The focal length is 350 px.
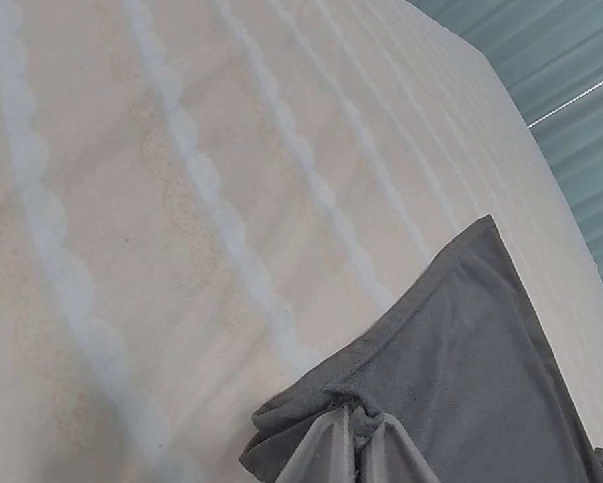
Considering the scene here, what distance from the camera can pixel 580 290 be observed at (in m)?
0.622

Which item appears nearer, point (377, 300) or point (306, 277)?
point (306, 277)

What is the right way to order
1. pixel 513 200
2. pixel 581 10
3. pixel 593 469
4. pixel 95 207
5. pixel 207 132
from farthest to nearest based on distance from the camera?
pixel 581 10 > pixel 513 200 > pixel 593 469 > pixel 207 132 > pixel 95 207

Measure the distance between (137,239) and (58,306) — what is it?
0.042 meters

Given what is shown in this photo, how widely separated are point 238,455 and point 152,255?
9.0cm

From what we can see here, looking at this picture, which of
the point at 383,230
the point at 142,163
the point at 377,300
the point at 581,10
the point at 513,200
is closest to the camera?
the point at 142,163

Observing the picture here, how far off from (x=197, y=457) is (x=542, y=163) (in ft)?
3.968

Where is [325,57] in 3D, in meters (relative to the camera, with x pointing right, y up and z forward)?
(0.018, 0.170, 0.296)

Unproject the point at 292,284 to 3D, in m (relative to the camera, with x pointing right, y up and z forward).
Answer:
(-0.005, -0.022, 0.181)

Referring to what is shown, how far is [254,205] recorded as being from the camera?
186 mm

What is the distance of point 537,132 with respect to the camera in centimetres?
128.0

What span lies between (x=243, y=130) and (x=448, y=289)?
0.194m

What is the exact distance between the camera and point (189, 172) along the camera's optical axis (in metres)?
0.169

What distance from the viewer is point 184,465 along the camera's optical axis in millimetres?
117

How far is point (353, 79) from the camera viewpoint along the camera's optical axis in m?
0.310

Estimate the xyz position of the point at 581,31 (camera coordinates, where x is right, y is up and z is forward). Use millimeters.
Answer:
(1136, 902, 1012)

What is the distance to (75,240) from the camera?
0.127 meters

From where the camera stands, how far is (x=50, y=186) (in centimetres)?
12.7

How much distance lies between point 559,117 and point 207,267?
1646 mm

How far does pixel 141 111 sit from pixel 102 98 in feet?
0.066

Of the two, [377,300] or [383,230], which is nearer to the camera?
[377,300]

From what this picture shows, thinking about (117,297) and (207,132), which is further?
(207,132)

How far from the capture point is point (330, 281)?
19.7 cm
